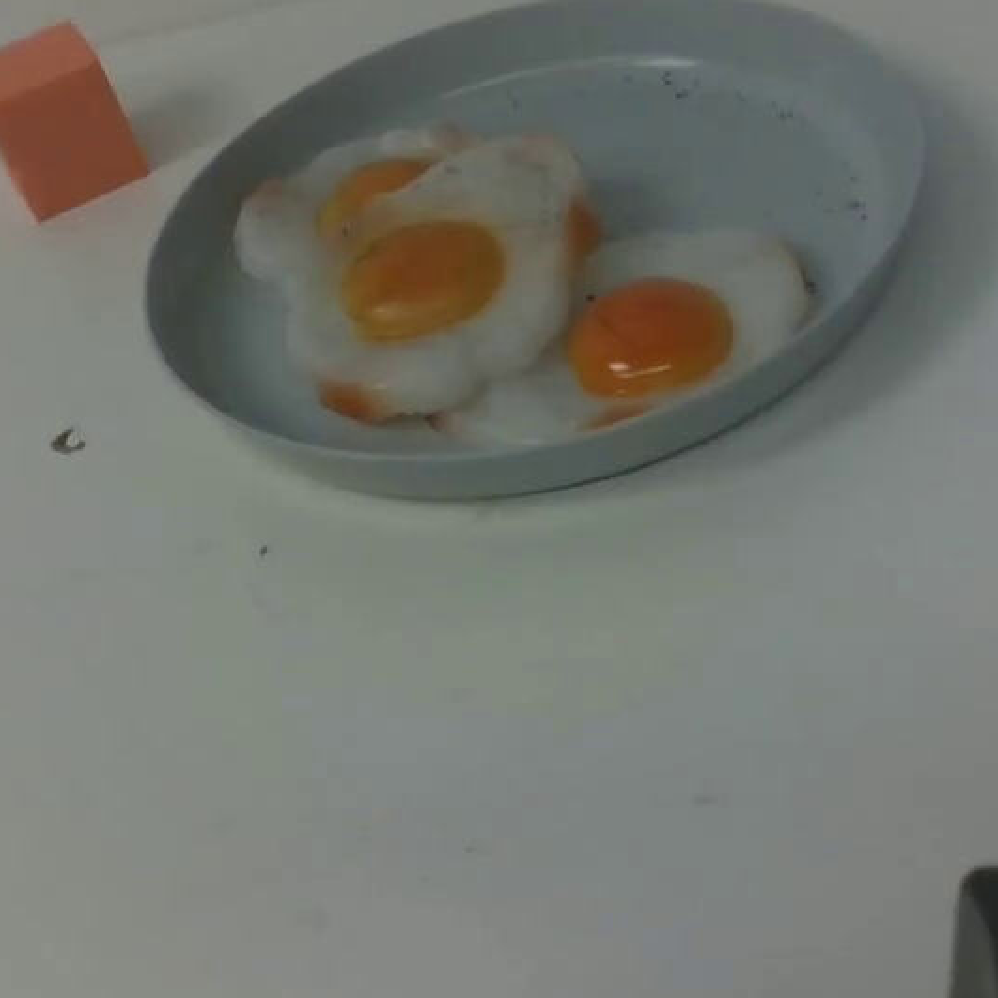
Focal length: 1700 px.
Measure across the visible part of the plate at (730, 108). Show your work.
Physical size ≈ 18.4 cm
Opposite edges: (158, 347), (924, 146)
Size in the image = √((924 − 158)² + (347 − 146)²) = 792 px
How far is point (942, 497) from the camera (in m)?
0.331
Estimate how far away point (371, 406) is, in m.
0.376
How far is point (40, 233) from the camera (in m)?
0.483
